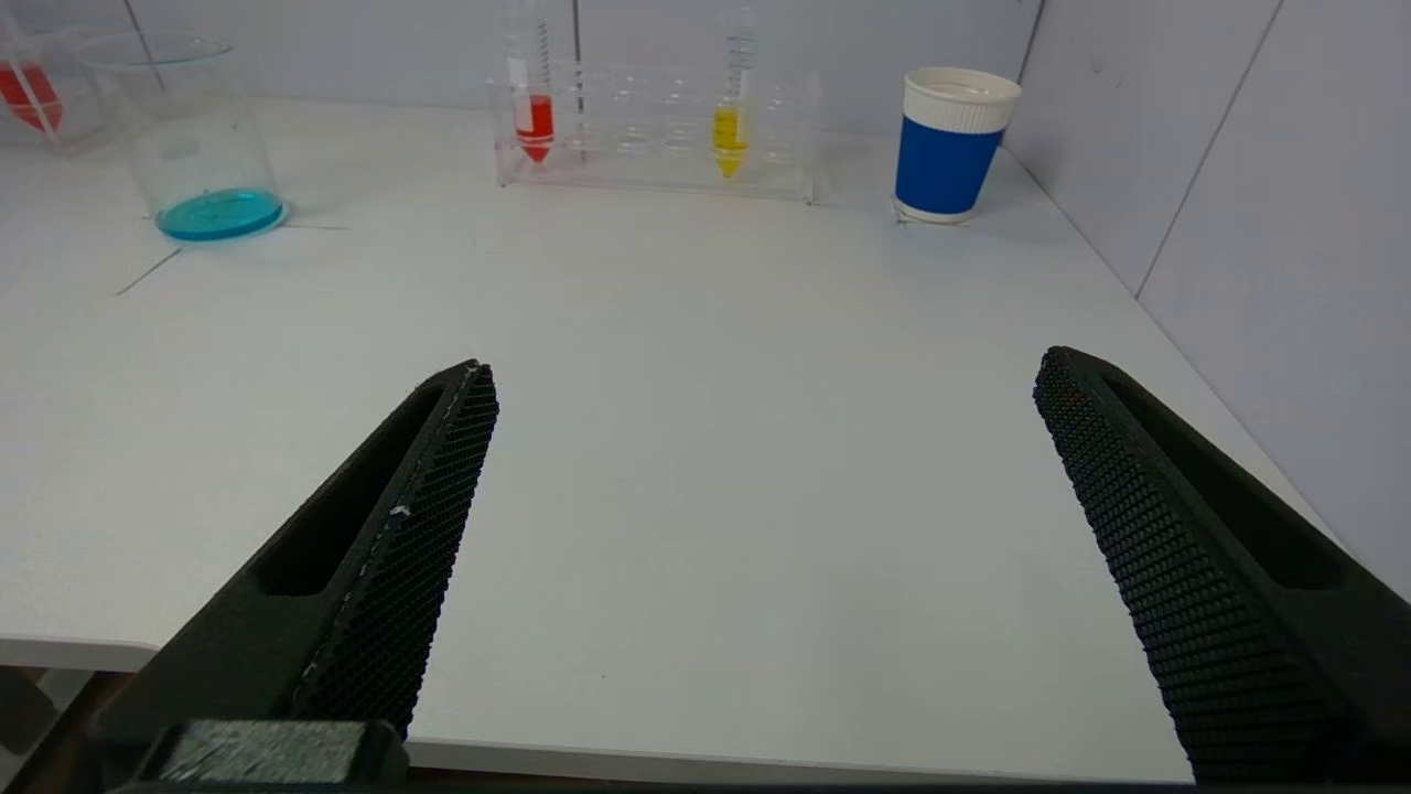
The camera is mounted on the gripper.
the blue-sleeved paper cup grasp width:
62 mm
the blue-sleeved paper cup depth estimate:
459 mm
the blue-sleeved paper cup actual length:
109 mm
